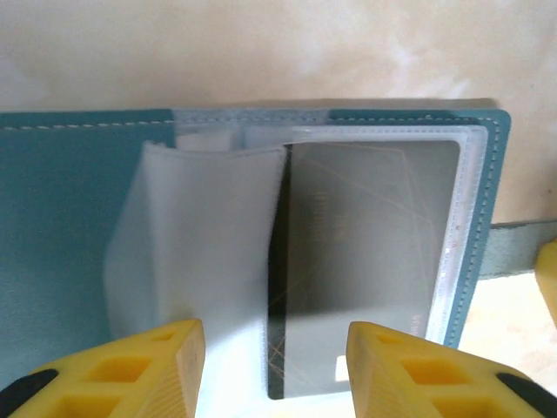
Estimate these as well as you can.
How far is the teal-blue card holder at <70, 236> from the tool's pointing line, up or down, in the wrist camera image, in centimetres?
Nudge it 2.5 cm up.
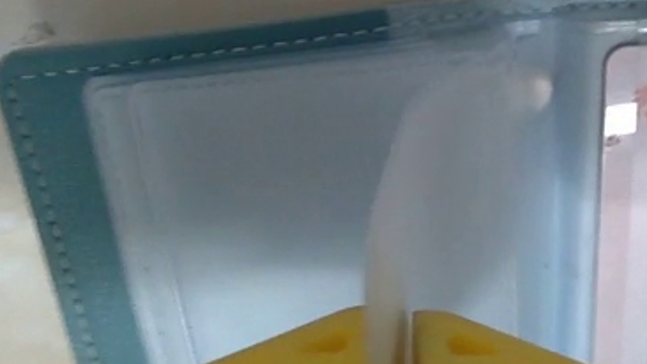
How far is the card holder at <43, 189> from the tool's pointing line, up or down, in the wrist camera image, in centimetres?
Nudge it 0.3 cm up.
